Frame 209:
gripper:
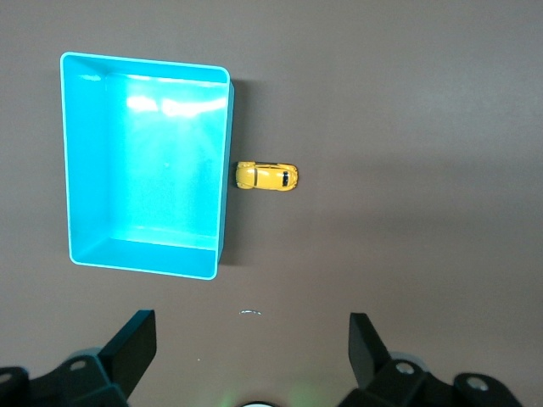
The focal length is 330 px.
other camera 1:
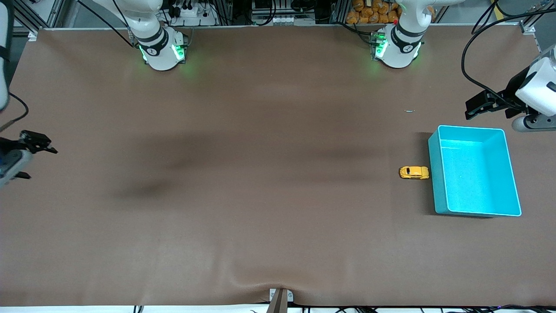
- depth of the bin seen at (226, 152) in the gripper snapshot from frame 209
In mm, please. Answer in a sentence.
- The bin seen at (226, 152) in the gripper snapshot from frame 209 has a depth from the camera of 527 millimeters.
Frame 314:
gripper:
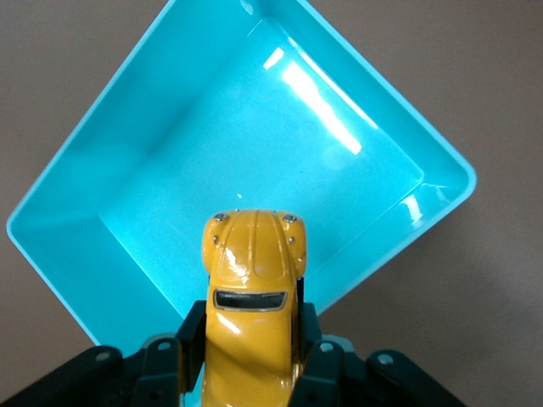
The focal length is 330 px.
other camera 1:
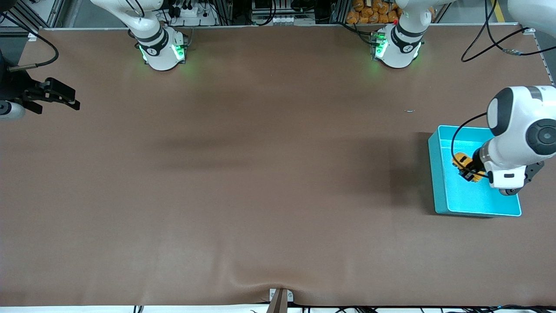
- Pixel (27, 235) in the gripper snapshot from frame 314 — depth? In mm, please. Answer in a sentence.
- Measured from the camera, pixel (27, 235) in the gripper snapshot from frame 314 is 312 millimeters away.
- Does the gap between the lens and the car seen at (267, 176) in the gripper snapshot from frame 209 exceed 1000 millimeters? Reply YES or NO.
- NO
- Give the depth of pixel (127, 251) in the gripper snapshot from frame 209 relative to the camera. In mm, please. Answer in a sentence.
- Relative to the camera, pixel (127, 251) in the gripper snapshot from frame 209 sits at a depth of 579 millimeters.
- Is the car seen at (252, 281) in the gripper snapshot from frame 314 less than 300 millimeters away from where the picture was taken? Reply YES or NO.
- YES
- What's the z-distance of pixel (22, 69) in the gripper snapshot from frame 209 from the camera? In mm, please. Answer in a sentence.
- The distance from the camera to pixel (22, 69) in the gripper snapshot from frame 209 comes out to 555 millimeters.
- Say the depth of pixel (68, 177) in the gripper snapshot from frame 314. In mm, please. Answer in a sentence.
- The depth of pixel (68, 177) in the gripper snapshot from frame 314 is 304 millimeters.
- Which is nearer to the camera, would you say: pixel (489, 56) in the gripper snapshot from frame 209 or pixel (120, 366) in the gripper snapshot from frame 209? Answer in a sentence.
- Looking at pixel (489, 56) in the gripper snapshot from frame 209 and pixel (120, 366) in the gripper snapshot from frame 209, the camera sits closer to pixel (120, 366) in the gripper snapshot from frame 209.
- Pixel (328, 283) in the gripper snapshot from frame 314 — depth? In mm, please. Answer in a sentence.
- Measured from the camera, pixel (328, 283) in the gripper snapshot from frame 314 is 266 millimeters away.
